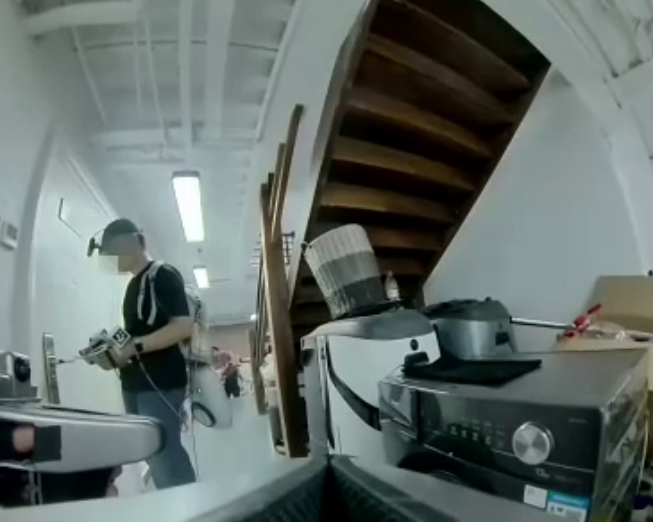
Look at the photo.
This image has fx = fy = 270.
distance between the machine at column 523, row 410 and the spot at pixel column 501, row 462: 0.1 m
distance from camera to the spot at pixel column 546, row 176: 1.5 m
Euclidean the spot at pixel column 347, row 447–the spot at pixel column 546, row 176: 2.0 m
